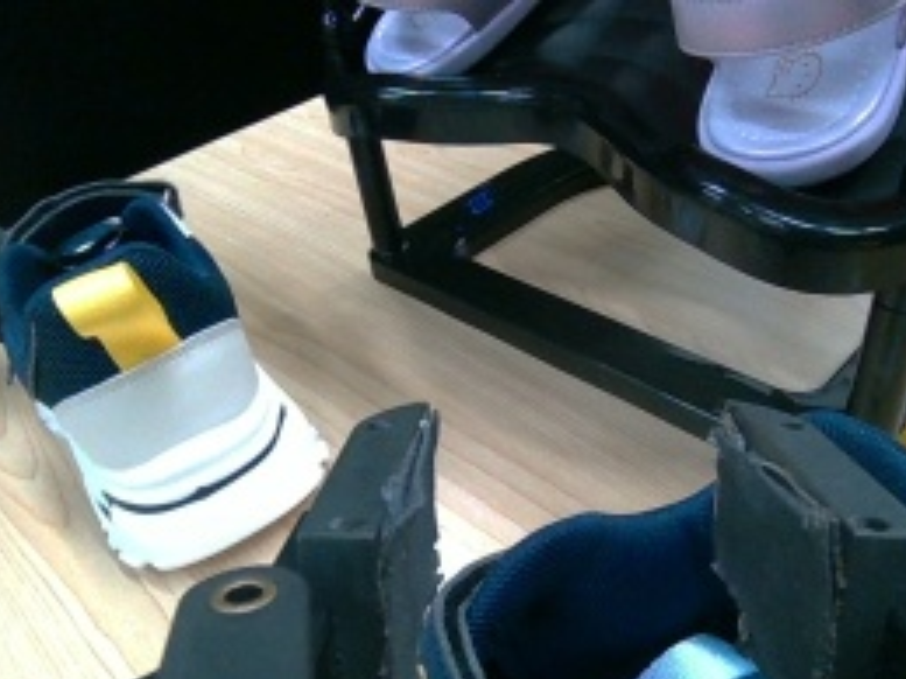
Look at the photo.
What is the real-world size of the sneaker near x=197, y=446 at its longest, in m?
0.14 m
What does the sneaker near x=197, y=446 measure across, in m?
0.07 m
